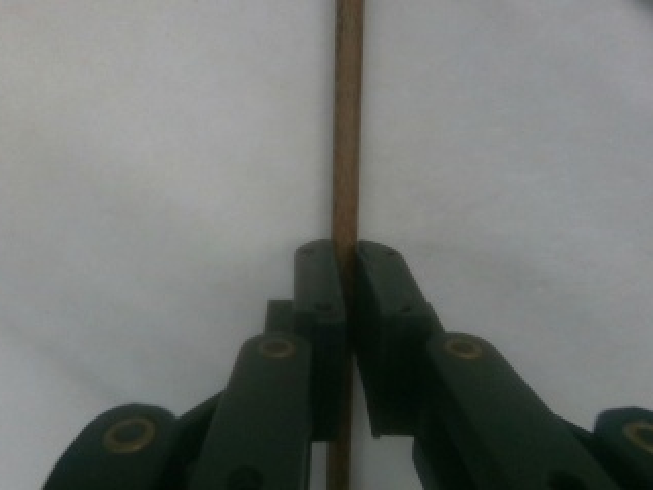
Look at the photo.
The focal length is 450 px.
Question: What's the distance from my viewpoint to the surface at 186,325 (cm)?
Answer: 11.1 centimeters

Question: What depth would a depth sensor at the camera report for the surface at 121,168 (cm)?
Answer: 10.8 centimeters

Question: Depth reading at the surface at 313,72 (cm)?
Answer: 10.9 centimeters

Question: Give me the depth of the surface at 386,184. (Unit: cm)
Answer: 11.1 centimeters

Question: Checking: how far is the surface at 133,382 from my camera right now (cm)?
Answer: 11.1 centimeters

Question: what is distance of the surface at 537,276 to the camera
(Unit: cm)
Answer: 11.3 centimeters

